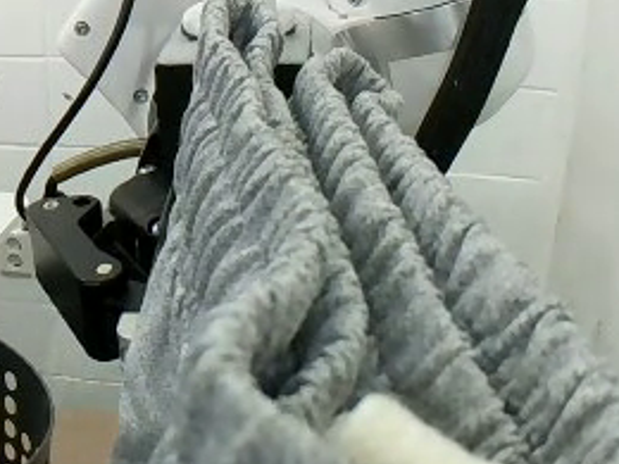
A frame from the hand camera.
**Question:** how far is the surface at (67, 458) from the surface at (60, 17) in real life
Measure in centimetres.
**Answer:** 119.1

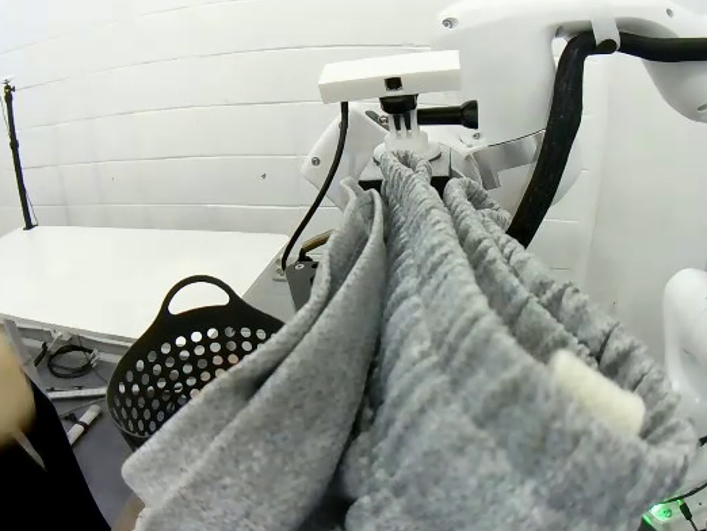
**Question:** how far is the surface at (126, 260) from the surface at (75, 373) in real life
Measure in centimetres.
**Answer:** 115.5

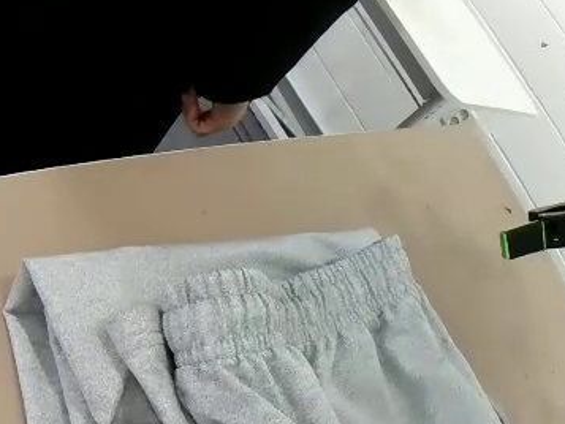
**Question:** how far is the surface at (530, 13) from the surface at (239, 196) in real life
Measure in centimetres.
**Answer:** 163.4

